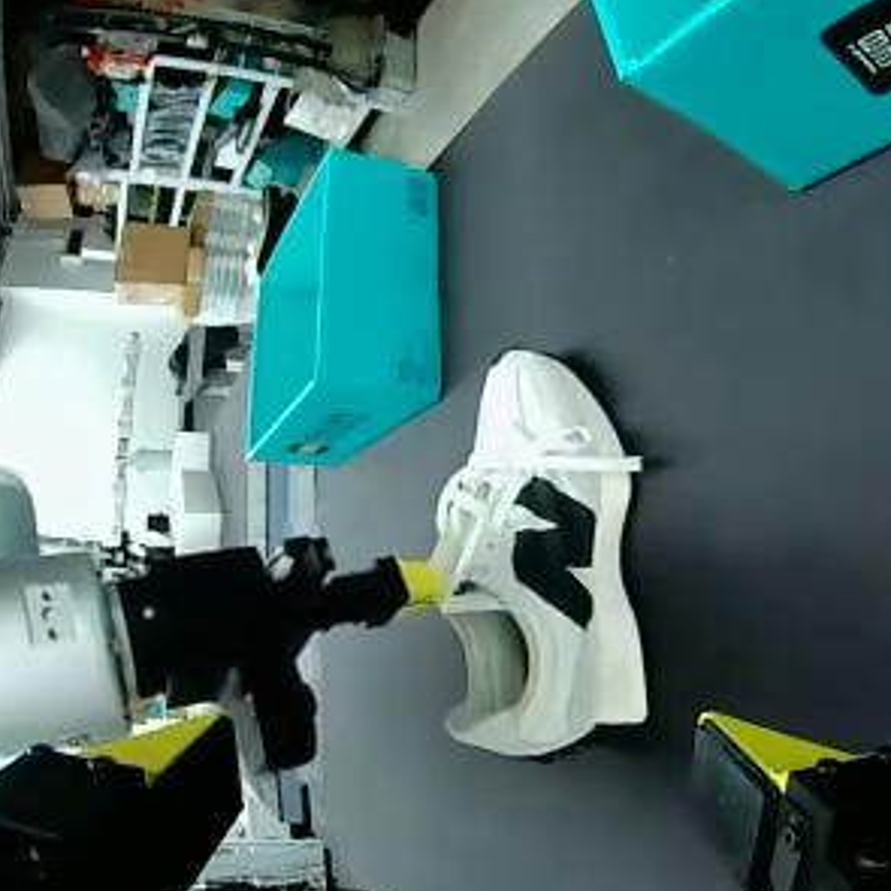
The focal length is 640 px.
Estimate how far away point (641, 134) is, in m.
0.41
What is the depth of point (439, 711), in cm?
63.9
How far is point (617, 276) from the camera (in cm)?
43.7
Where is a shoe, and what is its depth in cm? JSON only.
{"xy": [536, 608], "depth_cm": 37.7}
